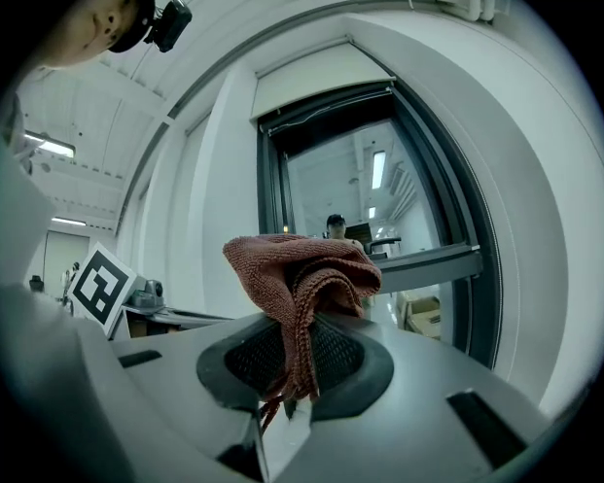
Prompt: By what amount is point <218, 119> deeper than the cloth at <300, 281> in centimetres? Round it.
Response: around 32cm

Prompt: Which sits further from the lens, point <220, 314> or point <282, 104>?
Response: point <282, 104>

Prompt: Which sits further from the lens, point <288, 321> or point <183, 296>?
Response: point <183, 296>

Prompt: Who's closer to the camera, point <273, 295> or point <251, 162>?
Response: point <273, 295>

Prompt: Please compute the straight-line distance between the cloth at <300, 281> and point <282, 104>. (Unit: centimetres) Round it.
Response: around 80cm

